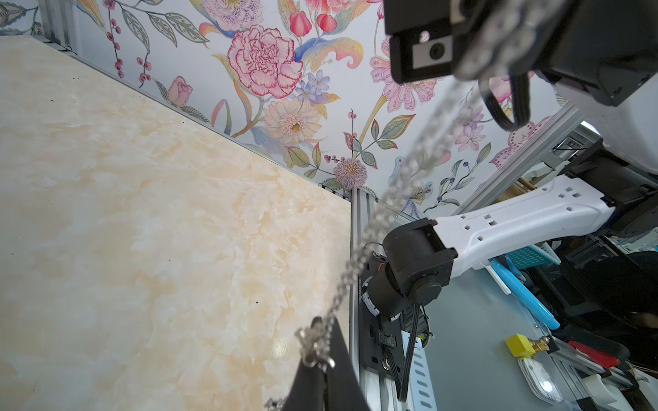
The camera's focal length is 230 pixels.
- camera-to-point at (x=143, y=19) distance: 48 cm.
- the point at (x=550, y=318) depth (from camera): 59 cm.
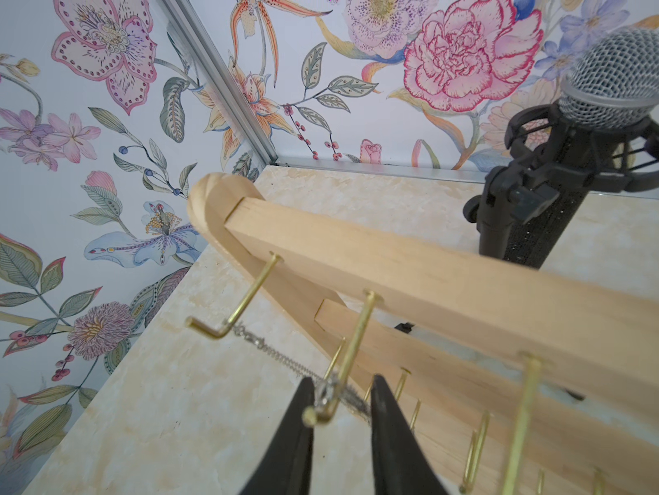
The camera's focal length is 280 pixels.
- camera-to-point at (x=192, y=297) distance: 49 cm.
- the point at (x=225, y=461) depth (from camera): 33 cm.
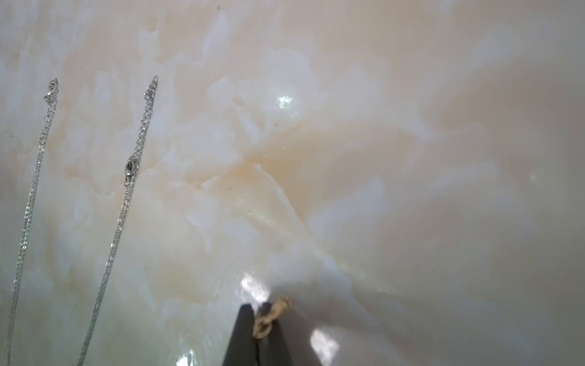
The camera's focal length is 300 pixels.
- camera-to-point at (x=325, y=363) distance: 9 cm.
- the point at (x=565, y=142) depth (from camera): 7 cm.
